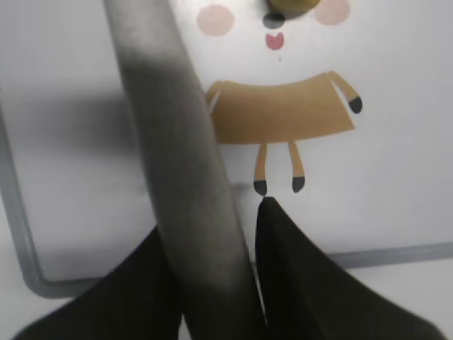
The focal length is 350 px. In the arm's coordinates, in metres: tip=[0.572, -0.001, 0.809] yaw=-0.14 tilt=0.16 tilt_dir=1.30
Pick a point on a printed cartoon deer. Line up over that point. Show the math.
Printed cartoon deer: pixel (279, 117)
Where the gripper would land: (224, 229)
Gap right in the image ≈ 0.022 m
Gap up in the image ≈ 0.035 m
Image right, in the arm's axes = (cos(yaw), sin(yaw)) = (cos(-0.14), sin(-0.14)) = (0.990, -0.140)
Image up, in the arm's axes = (-sin(yaw), cos(yaw)) = (0.140, 0.990)
Move = gap right × image right + gap up × image up = 0.022 × (0.990, -0.140) + 0.035 × (0.140, 0.990) = (0.027, 0.032) m
New position = tip + move = (0.572, -0.001) + (0.027, 0.032) = (0.599, 0.031) m
Length of the move = √(0.027² + 0.032²) = 0.042 m
Lined up before the move (within 0.02 m)? 0.042 ≥ 0.02, so no
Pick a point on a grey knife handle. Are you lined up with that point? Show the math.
Grey knife handle: pixel (177, 142)
Where the gripper would land: (224, 229)
Gap right in the image ≈ -0.013 m
Gap up in the image ≈ 0.039 m
Image right, in the arm's axes = (cos(yaw), sin(yaw)) = (cos(-0.14), sin(-0.14)) = (0.990, -0.140)
Image up, in the arm's axes = (-sin(yaw), cos(yaw)) = (0.140, 0.990)
Move = gap right × image right + gap up × image up = -0.013 × (0.990, -0.140) + 0.039 × (0.140, 0.990) = (-0.007, 0.040) m
New position = tip + move = (0.572, -0.001) + (-0.007, 0.040) = (0.565, 0.039) m
Length of the move = √((-0.007)² + 0.040²) = 0.041 m
Lined up (within 0.02 m)? 0.041 ≥ 0.02, so no
